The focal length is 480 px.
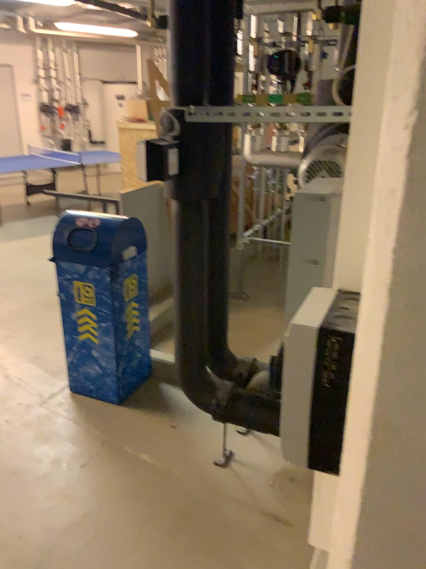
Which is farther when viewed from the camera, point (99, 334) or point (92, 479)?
point (99, 334)

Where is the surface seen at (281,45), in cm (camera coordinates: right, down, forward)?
(50, -175, 352)

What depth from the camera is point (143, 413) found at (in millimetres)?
2753

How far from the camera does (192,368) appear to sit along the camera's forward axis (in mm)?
2297

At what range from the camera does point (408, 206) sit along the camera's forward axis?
0.52 meters

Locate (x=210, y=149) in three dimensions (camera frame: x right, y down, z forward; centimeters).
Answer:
(-1, -56, 199)

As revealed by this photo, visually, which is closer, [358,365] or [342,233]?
[358,365]

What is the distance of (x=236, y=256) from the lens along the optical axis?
4.60 metres

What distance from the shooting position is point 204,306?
7.75 feet

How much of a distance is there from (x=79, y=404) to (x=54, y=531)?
2.90ft

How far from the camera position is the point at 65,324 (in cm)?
278

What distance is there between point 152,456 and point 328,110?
1.78 metres

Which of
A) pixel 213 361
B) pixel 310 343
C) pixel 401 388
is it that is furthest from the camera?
pixel 213 361

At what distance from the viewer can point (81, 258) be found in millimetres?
2568

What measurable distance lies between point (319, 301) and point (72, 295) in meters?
2.16

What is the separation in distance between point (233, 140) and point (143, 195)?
100cm

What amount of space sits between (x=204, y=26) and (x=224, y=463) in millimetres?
1968

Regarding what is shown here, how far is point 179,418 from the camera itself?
271cm

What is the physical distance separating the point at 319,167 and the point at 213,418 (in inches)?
53.2

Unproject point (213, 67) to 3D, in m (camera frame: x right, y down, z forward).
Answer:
(0.00, -0.92, 2.04)

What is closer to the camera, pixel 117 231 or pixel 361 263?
pixel 361 263

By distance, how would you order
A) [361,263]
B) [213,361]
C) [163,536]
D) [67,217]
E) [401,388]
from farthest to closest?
[67,217] > [213,361] > [163,536] > [361,263] > [401,388]

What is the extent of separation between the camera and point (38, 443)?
248 cm
